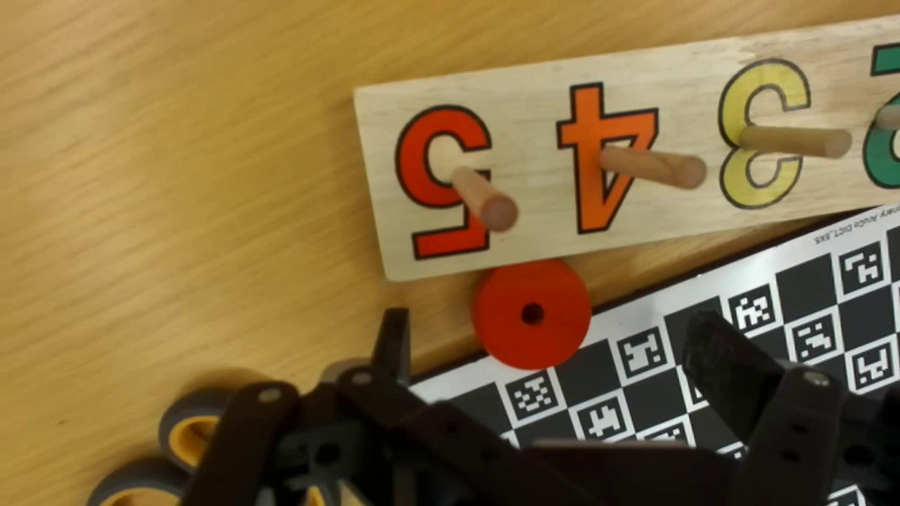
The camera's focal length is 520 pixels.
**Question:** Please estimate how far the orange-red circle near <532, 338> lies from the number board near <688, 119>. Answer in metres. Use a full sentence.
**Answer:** The real-world distance between the orange-red circle near <532, 338> and the number board near <688, 119> is approximately 0.076 metres.

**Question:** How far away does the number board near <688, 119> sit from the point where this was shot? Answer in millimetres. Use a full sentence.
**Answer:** From where the picture was taken, the number board near <688, 119> is about 141 millimetres away.

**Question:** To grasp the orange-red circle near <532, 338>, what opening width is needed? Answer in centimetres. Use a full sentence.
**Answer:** The orange-red circle near <532, 338> is roughly 3.6 centimetres across.

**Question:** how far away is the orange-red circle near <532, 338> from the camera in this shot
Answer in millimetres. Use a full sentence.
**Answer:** From the viewpoint of this photo, the orange-red circle near <532, 338> is 158 millimetres away.

